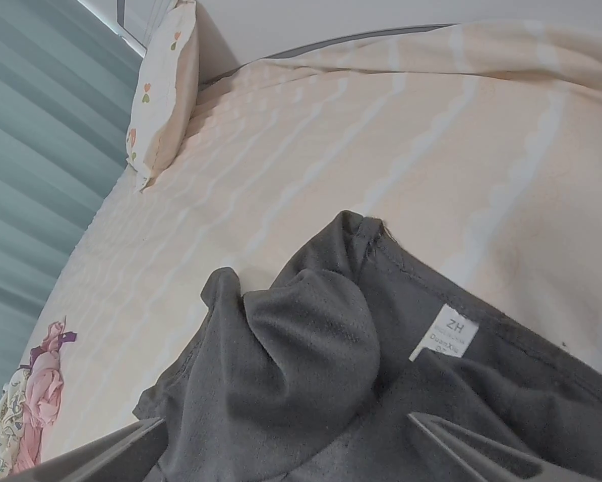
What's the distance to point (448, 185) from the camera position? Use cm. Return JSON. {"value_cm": 15.5}
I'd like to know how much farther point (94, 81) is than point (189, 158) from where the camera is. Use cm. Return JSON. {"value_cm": 56.2}
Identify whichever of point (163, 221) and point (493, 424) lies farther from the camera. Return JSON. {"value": "point (163, 221)"}
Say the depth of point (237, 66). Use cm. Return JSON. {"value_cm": 58.2}
